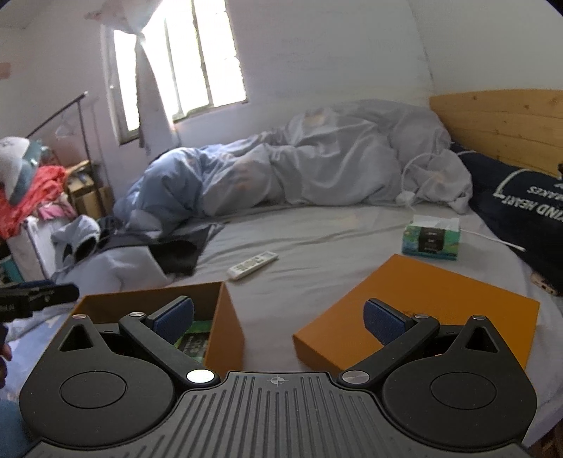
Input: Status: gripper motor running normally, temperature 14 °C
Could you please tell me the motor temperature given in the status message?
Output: 14 °C
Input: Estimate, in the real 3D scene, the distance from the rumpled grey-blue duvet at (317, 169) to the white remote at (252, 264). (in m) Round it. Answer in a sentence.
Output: distance from the rumpled grey-blue duvet at (317, 169) to the white remote at (252, 264) is roughly 0.45 m
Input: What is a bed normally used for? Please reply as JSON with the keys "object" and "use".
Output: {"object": "bed", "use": "sleeping or resting"}
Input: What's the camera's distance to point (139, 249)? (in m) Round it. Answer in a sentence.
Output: In camera coordinates, point (139, 249) has a depth of 0.58 m.
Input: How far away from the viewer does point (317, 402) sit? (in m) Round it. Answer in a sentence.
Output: Point (317, 402) is at a depth of 0.05 m.
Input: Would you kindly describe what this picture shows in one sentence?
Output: A black gripper is held over a bed with rumpled bedding and brown boxes on it, in a bright room with a tall window.
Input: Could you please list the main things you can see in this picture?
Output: Bed, bedding, cardboard boxes, window, black gripper
